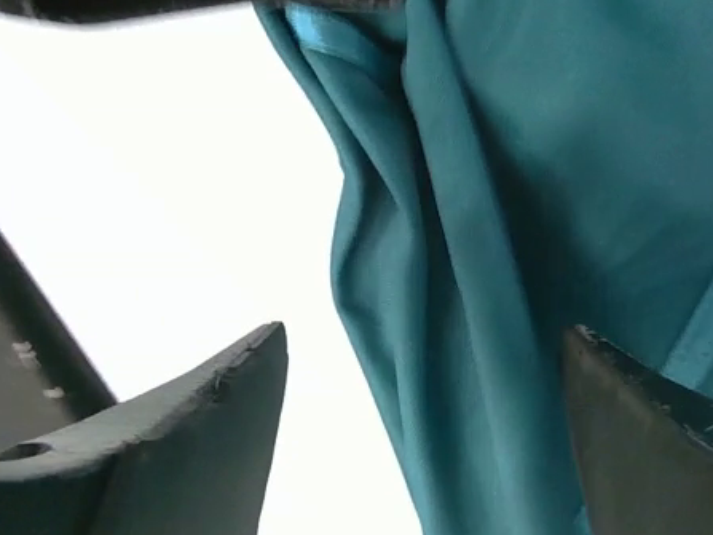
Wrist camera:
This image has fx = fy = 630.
Input: If the gripper moves 10cm in the direction it points, is it still short of the napkin @ (x=595, y=118), or not?
Output: Nope
Input: Can you confirm the napkin @ (x=595, y=118) lies to the right of the end effector?
Output: Yep
